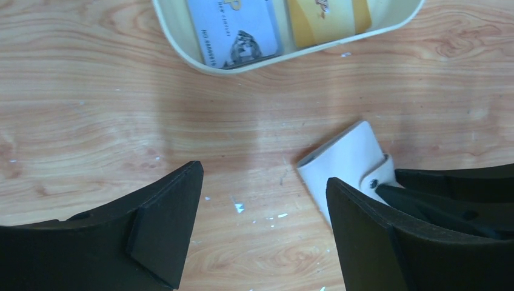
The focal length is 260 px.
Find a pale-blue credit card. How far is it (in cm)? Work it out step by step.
Position in the image: (236, 26)
Opposite edges: (198, 36), (276, 19)
Span in pixels = sqrt((276 - 198)^2 + (36 - 19)^2) = 80 px
Physical span ≈ 5.9 cm
Depth = focal length * physical span / span in pixels = 260 * 5.9 / 80 = 19.2 cm
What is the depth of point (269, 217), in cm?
23.6
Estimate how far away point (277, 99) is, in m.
0.22
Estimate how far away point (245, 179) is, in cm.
22.3
